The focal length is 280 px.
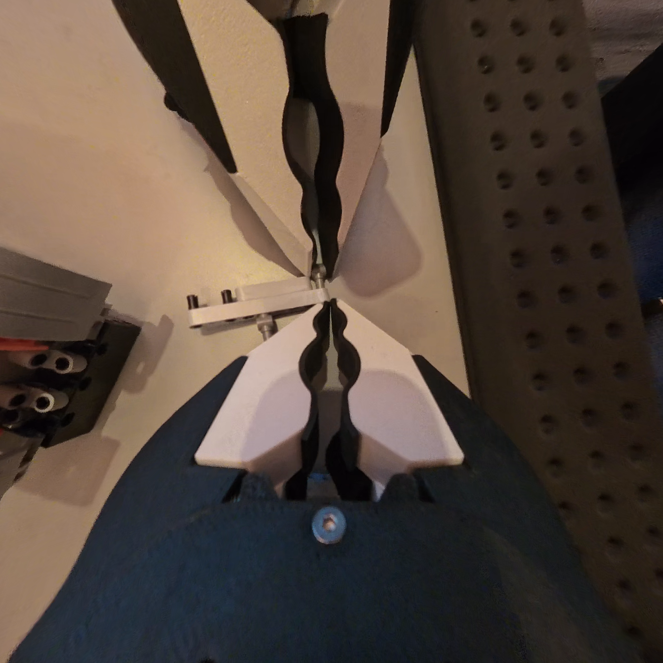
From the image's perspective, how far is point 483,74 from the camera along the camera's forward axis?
5.99 inches

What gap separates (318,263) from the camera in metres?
0.151

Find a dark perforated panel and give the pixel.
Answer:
[538,251]

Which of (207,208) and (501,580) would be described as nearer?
(501,580)

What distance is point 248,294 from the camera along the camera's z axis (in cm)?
14.0

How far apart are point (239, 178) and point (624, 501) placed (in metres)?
0.234

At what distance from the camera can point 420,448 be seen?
0.217ft

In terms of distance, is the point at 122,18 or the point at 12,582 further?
the point at 12,582

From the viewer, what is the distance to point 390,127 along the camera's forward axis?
6.52 inches

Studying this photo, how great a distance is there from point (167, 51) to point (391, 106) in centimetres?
7.5

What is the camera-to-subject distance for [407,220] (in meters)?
0.163

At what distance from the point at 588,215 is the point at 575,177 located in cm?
2.2

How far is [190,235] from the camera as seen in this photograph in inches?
5.91

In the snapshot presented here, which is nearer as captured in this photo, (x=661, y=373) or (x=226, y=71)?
(x=226, y=71)

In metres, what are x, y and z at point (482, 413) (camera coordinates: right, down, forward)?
(0.040, 0.022, 0.075)

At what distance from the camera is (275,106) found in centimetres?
8.9

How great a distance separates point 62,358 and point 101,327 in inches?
0.70

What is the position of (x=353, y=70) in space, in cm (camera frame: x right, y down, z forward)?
(0.7, -8.7, 9.3)
